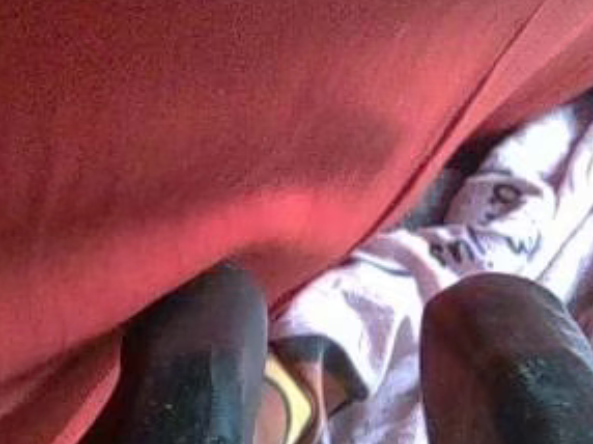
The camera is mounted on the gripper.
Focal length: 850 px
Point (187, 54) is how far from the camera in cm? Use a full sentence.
From the lens, point (187, 54) is about 7.0 centimeters away.
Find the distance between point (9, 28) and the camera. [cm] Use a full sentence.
Measured from the camera, point (9, 28) is 6.1 centimeters away.
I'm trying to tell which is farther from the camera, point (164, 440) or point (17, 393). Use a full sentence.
Between point (164, 440) and point (17, 393), the one lying at greater depth is point (17, 393).
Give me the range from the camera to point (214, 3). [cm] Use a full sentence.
Relative to the camera, point (214, 3) sits at a depth of 6.7 centimeters.
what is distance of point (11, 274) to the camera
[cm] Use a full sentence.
From the lens, point (11, 274) is about 7.5 centimeters away.
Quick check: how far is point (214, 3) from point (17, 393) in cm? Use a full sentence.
The straight-line distance between point (214, 3) and point (17, 393) is 4.8 centimeters.
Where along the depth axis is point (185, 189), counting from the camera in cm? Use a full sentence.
Point (185, 189) lies at roughly 8.2 centimeters from the camera.
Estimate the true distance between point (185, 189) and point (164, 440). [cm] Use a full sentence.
Point (164, 440) lies at a distance from point (185, 189) of about 2.8 centimeters.
